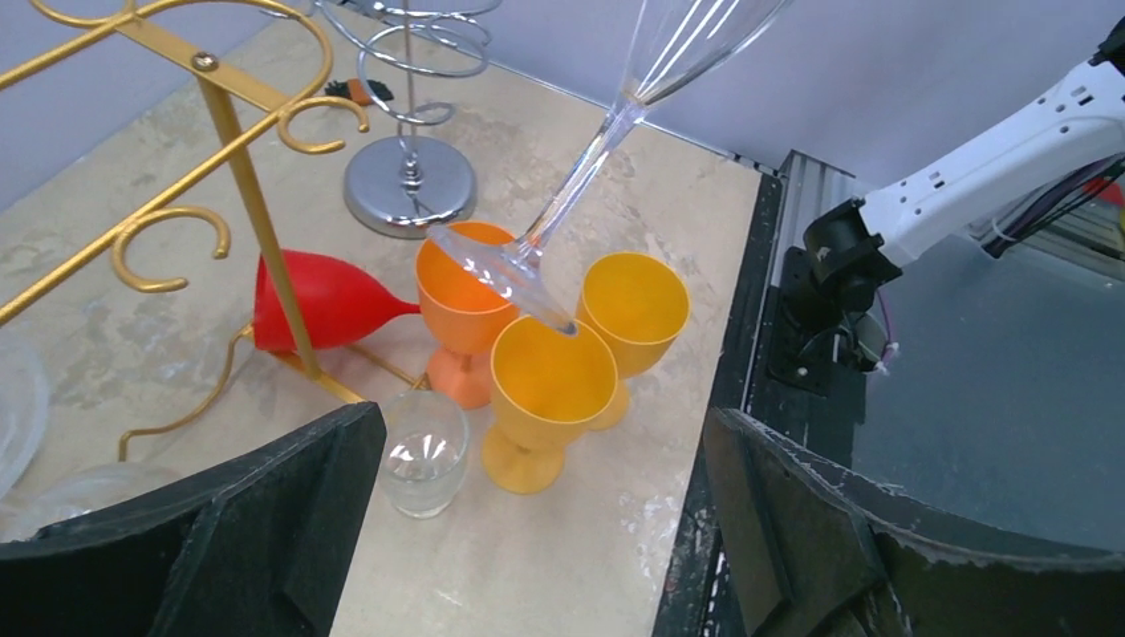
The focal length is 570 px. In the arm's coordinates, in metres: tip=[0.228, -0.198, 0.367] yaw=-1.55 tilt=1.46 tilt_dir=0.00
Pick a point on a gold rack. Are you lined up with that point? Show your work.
Gold rack: pixel (224, 80)
Spot straight below the gripper: (483, 618)
Error right in the picture ≈ -0.131 m
Error up in the picture ≈ 0.146 m
Picture right, in the arm's axes = (cos(yaw), sin(yaw)) = (cos(-1.55), sin(-1.55)) = (0.021, -1.000)
Picture up, in the arm's axes = (-sin(yaw), cos(yaw)) = (1.000, 0.021)
Move = error right × picture right + error up × picture up = -0.131 × (0.021, -1.000) + 0.146 × (1.000, 0.021) = (0.143, 0.134) m
New position = tip + move = (0.228, -0.198) + (0.143, 0.134) = (0.371, -0.064) m
Distance to move = √(0.143² + 0.134²) = 0.196 m
Lined up (within 0.02 m)? 0.196 ≥ 0.02, so no
